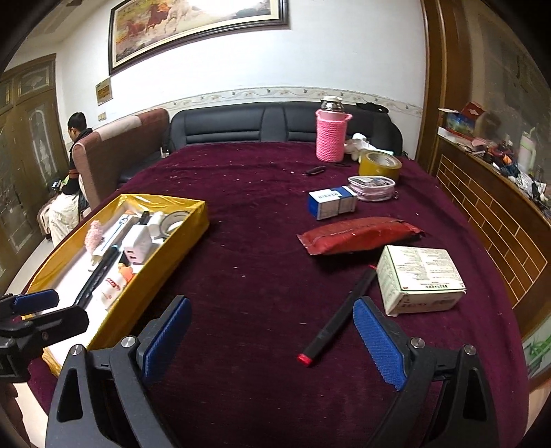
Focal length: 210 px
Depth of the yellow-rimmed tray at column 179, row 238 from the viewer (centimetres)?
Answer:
25.8 cm
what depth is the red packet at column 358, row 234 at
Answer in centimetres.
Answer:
23.4 cm
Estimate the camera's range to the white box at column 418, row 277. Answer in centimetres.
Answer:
18.1 cm
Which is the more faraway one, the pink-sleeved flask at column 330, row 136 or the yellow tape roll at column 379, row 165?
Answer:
the pink-sleeved flask
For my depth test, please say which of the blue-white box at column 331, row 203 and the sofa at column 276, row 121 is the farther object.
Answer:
the sofa
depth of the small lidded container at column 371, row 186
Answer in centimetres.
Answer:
35.9 cm
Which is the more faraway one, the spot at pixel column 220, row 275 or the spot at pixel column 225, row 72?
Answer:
the spot at pixel column 225, row 72
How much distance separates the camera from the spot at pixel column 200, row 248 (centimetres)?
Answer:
28.8 cm
